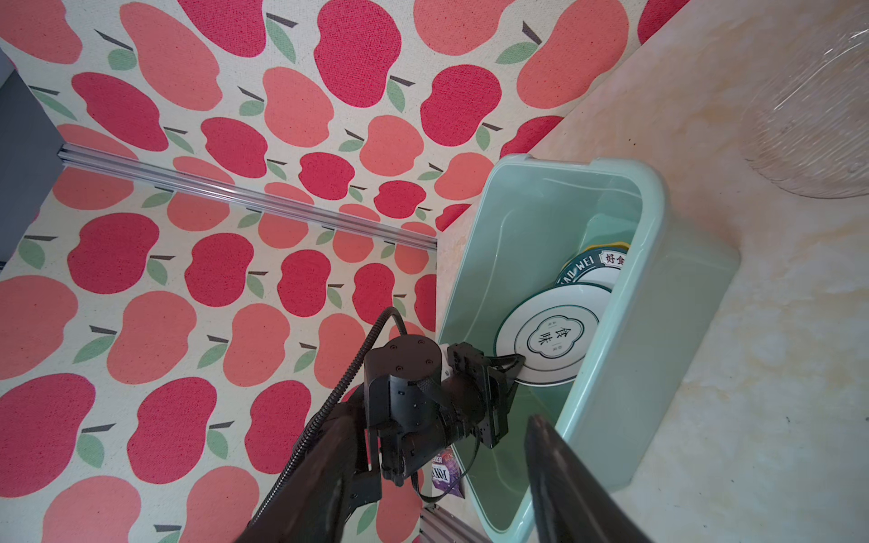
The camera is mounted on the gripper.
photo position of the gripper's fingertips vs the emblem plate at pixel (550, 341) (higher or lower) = lower
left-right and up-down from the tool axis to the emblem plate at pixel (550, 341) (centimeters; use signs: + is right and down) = [17.2, 22.1]
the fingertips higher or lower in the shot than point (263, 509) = higher
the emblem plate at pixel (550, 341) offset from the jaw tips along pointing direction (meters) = 0.292
